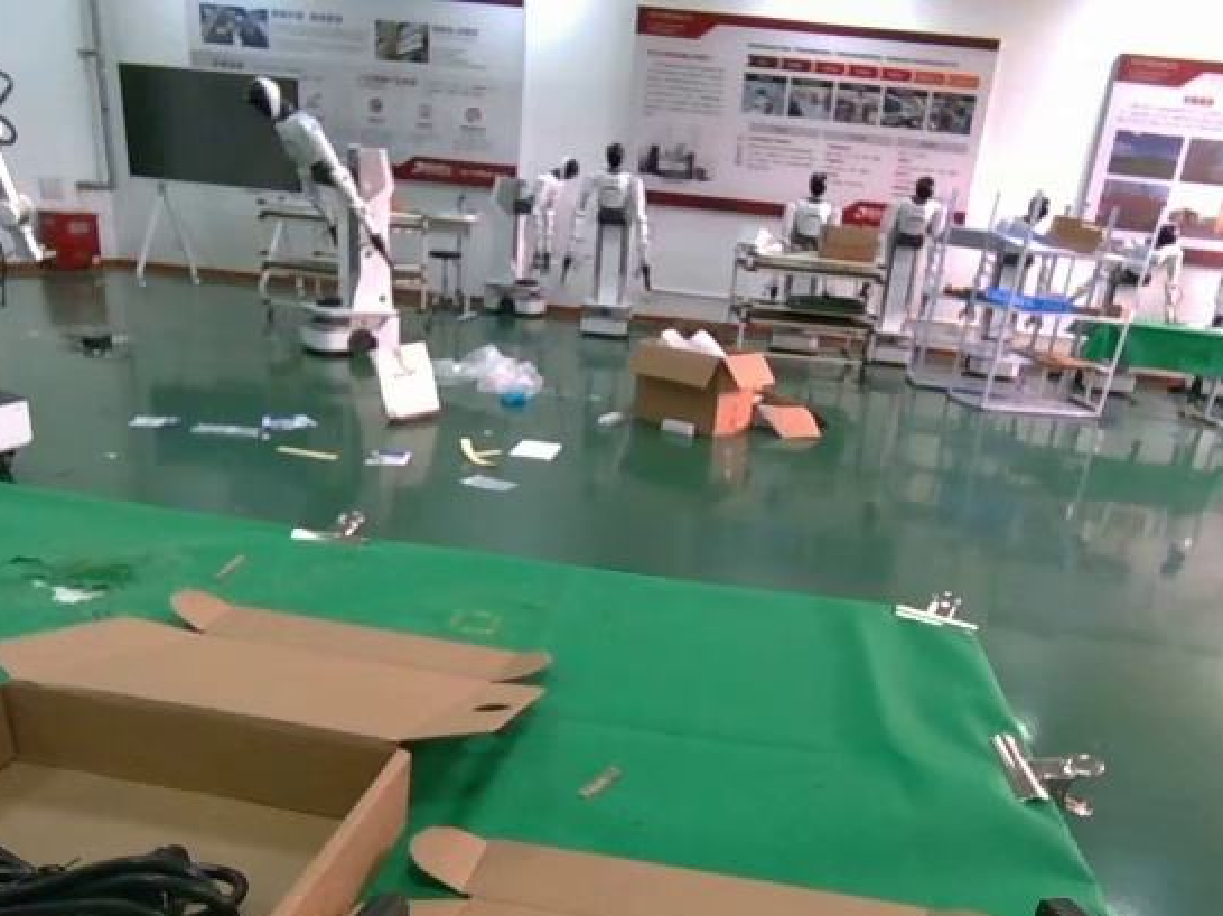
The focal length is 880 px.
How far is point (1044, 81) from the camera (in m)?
6.447
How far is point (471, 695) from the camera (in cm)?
59.9
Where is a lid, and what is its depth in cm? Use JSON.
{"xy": [135, 659], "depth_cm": 56.2}
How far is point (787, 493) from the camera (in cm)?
387.7
